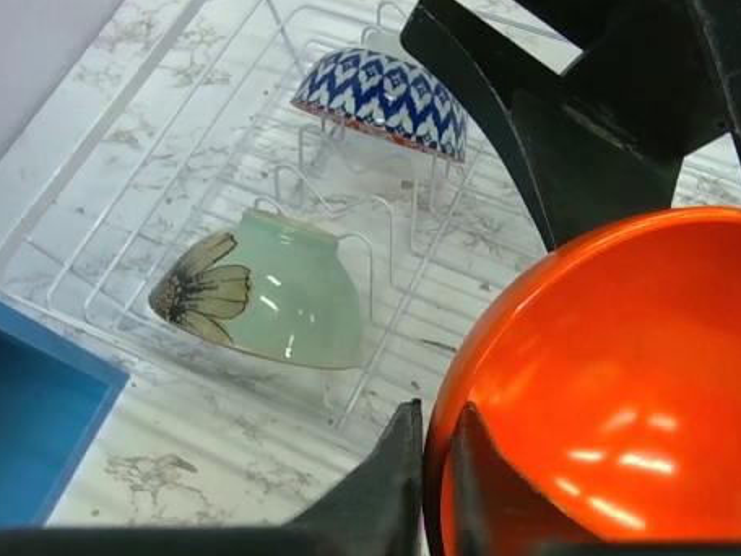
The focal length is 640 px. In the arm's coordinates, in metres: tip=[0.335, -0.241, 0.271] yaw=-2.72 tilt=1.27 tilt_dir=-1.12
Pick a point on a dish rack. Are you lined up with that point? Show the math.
Dish rack: at (203, 143)
Going straight down, the gripper lands at: (482, 529)
Gap right in the picture ≈ -0.211 m
Gap up in the picture ≈ 0.293 m
Picture right, in the arm's axes = (cos(yaw), sin(yaw)) = (cos(-2.72), sin(-2.72)) = (-0.912, -0.409)
Picture up, in the arm's axes = (-sin(yaw), cos(yaw)) = (0.409, -0.912)
Move = gap right × picture right + gap up × picture up = -0.211 × (-0.912, -0.409) + 0.293 × (0.409, -0.912) = (0.312, -0.181) m
Target = tip + move = (0.335, -0.241) + (0.312, -0.181) = (0.647, -0.422) m
Length of the move = √(0.312² + (-0.181)²) = 0.361 m
Lined up (within 0.02 m)? 0.361 ≥ 0.02, so no
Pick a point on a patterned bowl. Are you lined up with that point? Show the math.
Patterned bowl: at (363, 90)
Going straight down, the gripper lands at: (482, 529)
Gap right in the picture ≈ -0.056 m
Gap up in the picture ≈ 0.225 m
Picture right, in the arm's axes = (cos(yaw), sin(yaw)) = (cos(-2.72), sin(-2.72)) = (-0.912, -0.409)
Picture up, in the arm's axes = (-sin(yaw), cos(yaw)) = (0.409, -0.912)
Move = gap right × picture right + gap up × picture up = -0.056 × (-0.912, -0.409) + 0.225 × (0.409, -0.912) = (0.143, -0.182) m
Target = tip + move = (0.335, -0.241) + (0.143, -0.182) = (0.478, -0.423) m
Length of the move = √(0.143² + (-0.182)²) = 0.231 m
Lined up (within 0.02 m)? 0.231 ≥ 0.02, so no
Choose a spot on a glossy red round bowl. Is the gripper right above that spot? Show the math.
Glossy red round bowl: at (644, 374)
Going straight down, the gripper lands at: (482, 529)
Gap right in the picture ≈ 0.054 m
Gap up in the picture ≈ 0.017 m
Picture right, in the arm's axes = (cos(yaw), sin(yaw)) = (cos(-2.72), sin(-2.72)) = (-0.912, -0.409)
Picture up, in the arm's axes = (-sin(yaw), cos(yaw)) = (0.409, -0.912)
Move = gap right × picture right + gap up × picture up = 0.054 × (-0.912, -0.409) + 0.017 × (0.409, -0.912) = (-0.042, -0.038) m
Target = tip + move = (0.335, -0.241) + (-0.042, -0.038) = (0.293, -0.279) m
Length of the move = √((-0.042)² + (-0.038)²) = 0.057 m
Lined up (within 0.02 m)? 0.057 ≥ 0.02, so no
